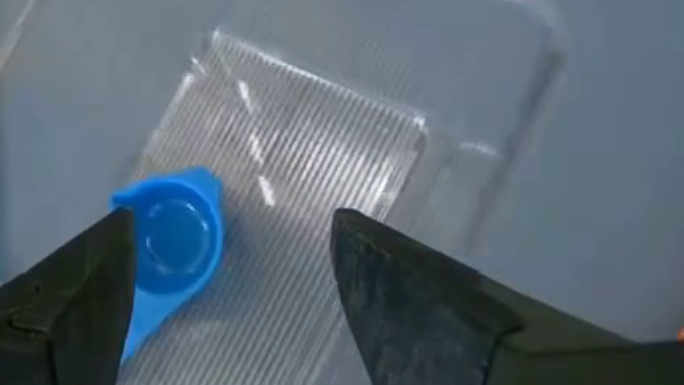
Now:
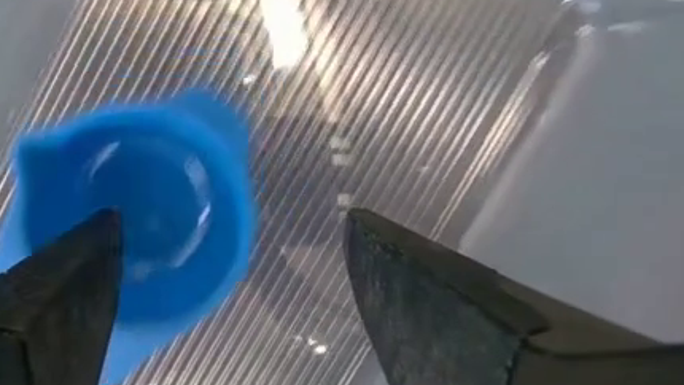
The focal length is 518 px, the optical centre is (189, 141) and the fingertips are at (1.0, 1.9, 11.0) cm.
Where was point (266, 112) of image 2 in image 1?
[245, 197]
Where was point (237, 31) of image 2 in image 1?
[233, 144]
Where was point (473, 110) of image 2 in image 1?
[377, 177]
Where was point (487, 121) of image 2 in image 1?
[386, 187]
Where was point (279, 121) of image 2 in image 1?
[252, 202]
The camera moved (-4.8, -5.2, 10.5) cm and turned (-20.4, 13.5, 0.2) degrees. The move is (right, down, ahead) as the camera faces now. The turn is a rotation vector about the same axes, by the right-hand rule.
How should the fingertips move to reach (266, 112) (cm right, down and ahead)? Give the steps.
In image 1: (245, 197)
Lens distortion: small
With the camera's turn undone = (245, 197) rotated by (20.4, -13.5, -0.2) degrees = (121, 9)
Parallax in x = 121 - 266 = -145 px
Pixels from centre = 121 - 189 = -68 px
Depth = (focal length · move right - pixels from centre · move ahead) / parallax = (518 · (-4.8) - (-68) · 10.5) / (-145) = (-2486.4 - (-714)) / (-145) = -1772.4 / (-145) = 12.2 cm
Right of the camera = (x - centre x) · depth / focal length = (266 - 189) · 12.2 / 518 = 1.8 cm
Down from the camera = (y - centre y) · depth / focal length = (112 - 141) · 12.2 / 518 = -0.7 cm
From the fingertips = (right, down, depth) - fingertips = (1.8, -0.7, 12.2) - (1.0, 1.9, 11.0) = (0.8, -2.6, 1.2) cm
Between the fingers? no
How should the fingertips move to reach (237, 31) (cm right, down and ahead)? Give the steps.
In image 1: (233, 144)
Lens distortion: small
With the camera's turn undone = (233, 144) rotated by (20.4, -13.5, -0.2) degrees = (107, -50)
Parallax in x = 107 - 237 = -130 px
Pixels from centre = 107 - 189 = -82 px
Depth = (focal length · move right - pixels from centre · move ahead) / parallax = (518 · (-4.8) - (-82) · 10.5) / (-130) = (-2486.4 - (-861)) / (-130) = -1625.4 / (-130) = 12.5 cm
Right of the camera = (x - centre x) · depth / focal length = (237 - 189) · 12.5 / 518 = 1.2 cm
Down from the camera = (y - centre y) · depth / focal length = (31 - 141) · 12.5 / 518 = -2.7 cm
From the fingertips = (right, down, depth) - fingertips = (1.2, -2.7, 12.5) - (1.0, 1.9, 11.0) = (0.2, -4.6, 1.5) cm
Between the fingers? no
